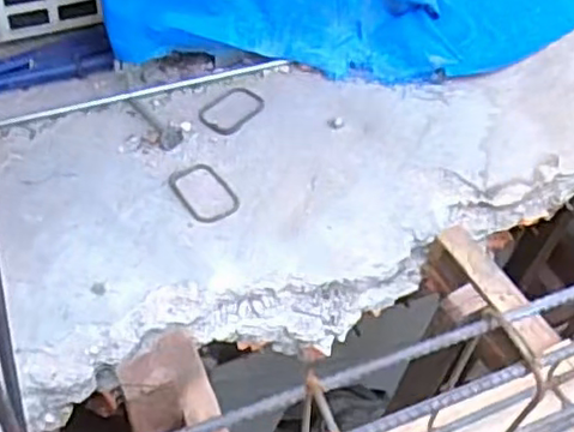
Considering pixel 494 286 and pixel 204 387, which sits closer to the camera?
pixel 204 387

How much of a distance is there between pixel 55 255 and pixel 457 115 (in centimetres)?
80.4

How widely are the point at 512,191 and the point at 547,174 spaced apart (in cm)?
8.4

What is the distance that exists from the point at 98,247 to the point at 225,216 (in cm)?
21.6

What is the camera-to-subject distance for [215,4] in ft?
4.503

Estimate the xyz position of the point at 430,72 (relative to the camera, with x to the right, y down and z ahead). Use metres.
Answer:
(0.288, -0.287, 1.489)

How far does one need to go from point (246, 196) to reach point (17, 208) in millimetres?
385

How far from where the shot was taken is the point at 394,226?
1.280 metres

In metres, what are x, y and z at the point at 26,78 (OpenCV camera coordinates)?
(-0.510, -0.269, 1.431)

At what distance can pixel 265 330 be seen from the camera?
1.186m

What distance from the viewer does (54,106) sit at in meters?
1.410

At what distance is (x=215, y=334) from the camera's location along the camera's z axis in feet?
3.813

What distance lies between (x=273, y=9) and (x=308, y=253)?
0.515 metres

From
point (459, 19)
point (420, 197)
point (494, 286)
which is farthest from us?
point (459, 19)

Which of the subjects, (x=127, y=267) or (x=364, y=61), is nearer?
(x=127, y=267)

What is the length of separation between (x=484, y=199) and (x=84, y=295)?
2.333 ft

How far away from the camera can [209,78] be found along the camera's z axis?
1484 mm

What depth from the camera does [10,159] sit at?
1296 millimetres

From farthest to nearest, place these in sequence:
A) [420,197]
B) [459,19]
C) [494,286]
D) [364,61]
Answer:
1. [459,19]
2. [364,61]
3. [420,197]
4. [494,286]

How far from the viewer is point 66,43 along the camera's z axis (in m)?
1.491

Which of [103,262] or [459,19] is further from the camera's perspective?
[459,19]

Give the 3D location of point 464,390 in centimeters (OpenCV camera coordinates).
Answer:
(15.3, 15.0, 65.7)

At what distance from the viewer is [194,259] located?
1205 mm
